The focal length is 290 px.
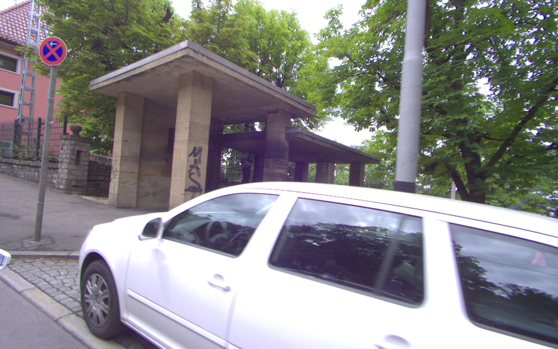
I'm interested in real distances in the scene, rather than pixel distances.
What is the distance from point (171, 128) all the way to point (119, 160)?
75.8 inches

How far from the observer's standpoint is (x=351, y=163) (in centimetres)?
1282

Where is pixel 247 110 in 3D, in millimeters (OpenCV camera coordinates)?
(-965, -2038, 8398)

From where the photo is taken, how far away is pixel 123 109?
7.66m

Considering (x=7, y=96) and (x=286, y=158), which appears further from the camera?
(x=7, y=96)

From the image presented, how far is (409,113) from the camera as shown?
3368 millimetres

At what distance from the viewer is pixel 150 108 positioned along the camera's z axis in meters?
8.39

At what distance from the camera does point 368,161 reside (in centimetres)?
1244

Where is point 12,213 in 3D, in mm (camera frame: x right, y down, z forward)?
(-5405, 595, 5783)

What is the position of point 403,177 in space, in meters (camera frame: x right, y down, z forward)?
(1.46, -0.05, 3.39)

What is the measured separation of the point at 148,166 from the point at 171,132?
49.9 inches

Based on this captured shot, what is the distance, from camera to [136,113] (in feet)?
25.7

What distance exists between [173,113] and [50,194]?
4.13 m

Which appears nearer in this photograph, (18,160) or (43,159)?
(43,159)

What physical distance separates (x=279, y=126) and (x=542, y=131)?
8024mm

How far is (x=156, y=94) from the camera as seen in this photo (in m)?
7.54

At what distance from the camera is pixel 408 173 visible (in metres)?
3.34

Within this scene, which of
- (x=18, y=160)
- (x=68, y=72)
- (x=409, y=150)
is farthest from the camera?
(x=18, y=160)

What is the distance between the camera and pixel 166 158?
29.0 feet

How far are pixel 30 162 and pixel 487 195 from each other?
51.0 feet

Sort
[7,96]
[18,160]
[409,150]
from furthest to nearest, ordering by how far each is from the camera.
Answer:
[7,96]
[18,160]
[409,150]

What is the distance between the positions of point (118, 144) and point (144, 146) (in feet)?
2.34

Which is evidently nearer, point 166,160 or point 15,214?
point 15,214
